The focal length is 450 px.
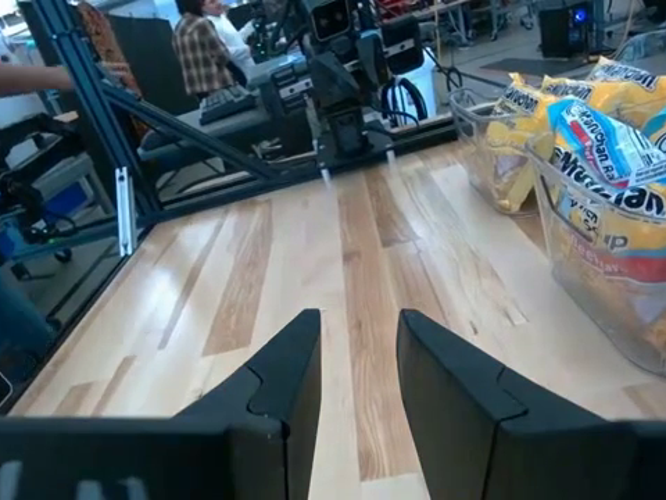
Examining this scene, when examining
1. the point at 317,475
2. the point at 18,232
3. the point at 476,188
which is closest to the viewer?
the point at 317,475

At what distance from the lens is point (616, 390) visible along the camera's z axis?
0.824 feet

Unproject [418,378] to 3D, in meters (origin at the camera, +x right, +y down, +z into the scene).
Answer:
(0.016, 0.025, 0.087)

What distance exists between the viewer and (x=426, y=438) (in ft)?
0.275

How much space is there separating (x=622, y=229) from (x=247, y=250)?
14.83 inches

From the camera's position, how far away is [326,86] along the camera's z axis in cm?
54.4

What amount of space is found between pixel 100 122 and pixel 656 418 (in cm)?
75.3

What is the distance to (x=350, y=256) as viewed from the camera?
45.7 centimetres

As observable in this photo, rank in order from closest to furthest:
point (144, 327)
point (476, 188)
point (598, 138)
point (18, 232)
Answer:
point (598, 138)
point (144, 327)
point (476, 188)
point (18, 232)

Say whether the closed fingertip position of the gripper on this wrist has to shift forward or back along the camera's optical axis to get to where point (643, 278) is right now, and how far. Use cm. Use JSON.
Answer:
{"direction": "forward", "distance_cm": 14.6}

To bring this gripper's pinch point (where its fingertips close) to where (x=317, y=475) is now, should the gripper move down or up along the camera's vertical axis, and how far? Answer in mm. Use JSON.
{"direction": "down", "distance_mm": 108}

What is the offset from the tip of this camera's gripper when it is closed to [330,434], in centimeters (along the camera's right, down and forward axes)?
(-0.8, 9.3, 16.3)

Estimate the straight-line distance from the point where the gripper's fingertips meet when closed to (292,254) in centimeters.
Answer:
38.3

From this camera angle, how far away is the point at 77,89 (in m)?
0.660

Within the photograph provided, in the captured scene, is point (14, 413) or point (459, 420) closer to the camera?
point (459, 420)

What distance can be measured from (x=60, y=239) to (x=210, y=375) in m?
0.603

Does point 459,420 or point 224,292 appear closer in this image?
point 459,420

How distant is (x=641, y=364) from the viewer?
0.861 feet

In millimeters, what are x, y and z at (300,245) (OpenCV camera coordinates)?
(-38, -5, 507)

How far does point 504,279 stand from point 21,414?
0.410m

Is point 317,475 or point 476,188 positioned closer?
point 317,475

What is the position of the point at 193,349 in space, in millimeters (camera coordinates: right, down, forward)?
(-121, 86, 381)

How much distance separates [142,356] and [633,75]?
20.50 inches

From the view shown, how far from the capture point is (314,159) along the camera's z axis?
730 mm

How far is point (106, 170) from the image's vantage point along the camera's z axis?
740mm

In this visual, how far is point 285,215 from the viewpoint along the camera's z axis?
591 millimetres
